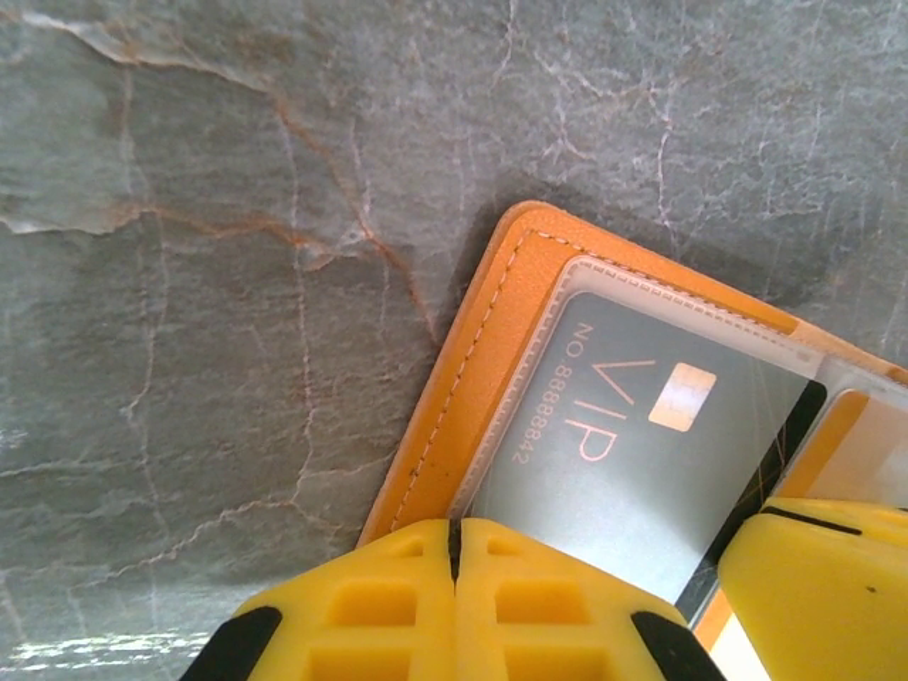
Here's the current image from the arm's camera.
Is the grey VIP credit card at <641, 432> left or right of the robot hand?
right
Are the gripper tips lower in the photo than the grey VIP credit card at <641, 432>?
yes
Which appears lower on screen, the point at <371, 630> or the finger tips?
the point at <371, 630>
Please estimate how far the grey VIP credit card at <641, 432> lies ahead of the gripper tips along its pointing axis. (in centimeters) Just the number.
0.9
